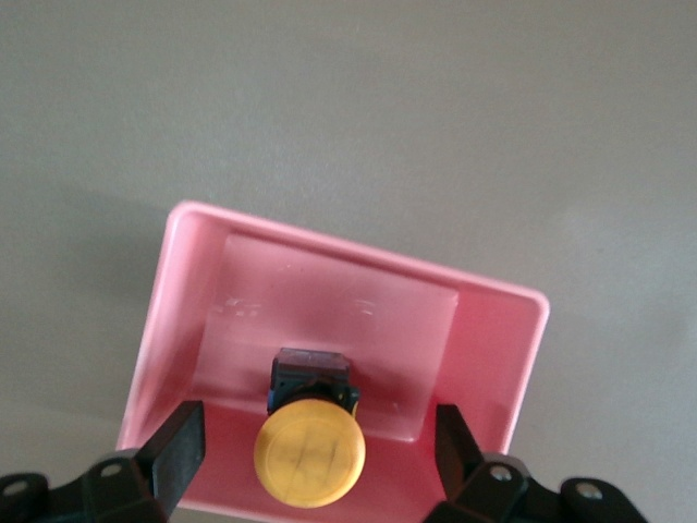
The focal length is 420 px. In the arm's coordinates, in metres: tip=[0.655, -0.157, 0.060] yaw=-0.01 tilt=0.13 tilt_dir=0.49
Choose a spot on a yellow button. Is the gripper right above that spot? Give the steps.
Yellow button: pixel (309, 452)
Spot straight below the gripper: (323, 416)
Error right in the image ~ -0.006 m
Error up in the image ~ -0.004 m
Image right, in the arm's axes = (cos(yaw), sin(yaw)) = (cos(-0.01), sin(-0.01)) = (1.000, -0.010)
Image up, in the arm's axes = (-sin(yaw), cos(yaw)) = (0.010, 1.000)
Move = error right * image right + error up * image up = -0.006 * (1.000, -0.010) + (-0.004) * (0.010, 1.000) = (-0.006, -0.004) m
Goal = tip + move = (0.655, -0.157) + (-0.006, -0.004) = (0.649, -0.161) m
Length of the move = sqrt((-0.006)**2 + (-0.004)**2) = 0.007 m
Lined up (within 0.02 m)? 0.007 < 0.02, so yes
